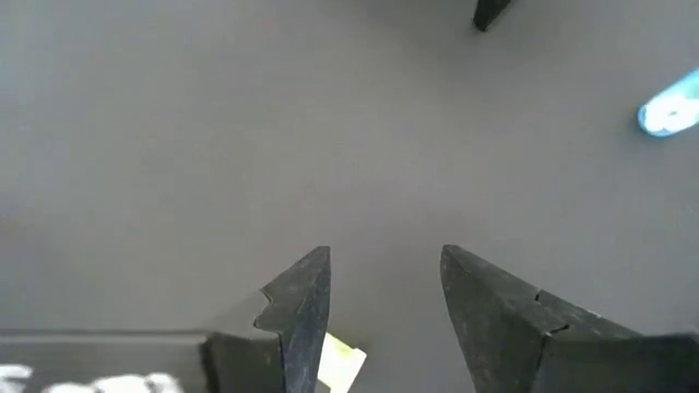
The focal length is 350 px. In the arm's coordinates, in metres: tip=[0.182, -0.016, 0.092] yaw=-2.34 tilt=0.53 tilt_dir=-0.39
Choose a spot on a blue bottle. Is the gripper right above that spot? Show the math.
Blue bottle: at (668, 115)
Going straight down, the gripper lands at: (407, 252)
Gap right in the image: about 0.136 m
Gap up in the image: about 0.070 m
Image right, in the arm's axes = (cos(yaw), sin(yaw)) = (cos(-2.34), sin(-2.34)) = (-0.696, -0.718)
Image up, in the arm's axes = (-sin(yaw), cos(yaw)) = (0.718, -0.696)
Move = gap right * image right + gap up * image up = 0.136 * (-0.696, -0.718) + 0.070 * (0.718, -0.696) = (-0.044, -0.146) m
New position = tip + move = (0.182, -0.016) + (-0.044, -0.146) = (0.138, -0.162) m
Length of the move = sqrt((-0.044)^2 + (-0.146)^2) = 0.152 m
Lined up (within 0.02 m)? 0.152 >= 0.02, so no
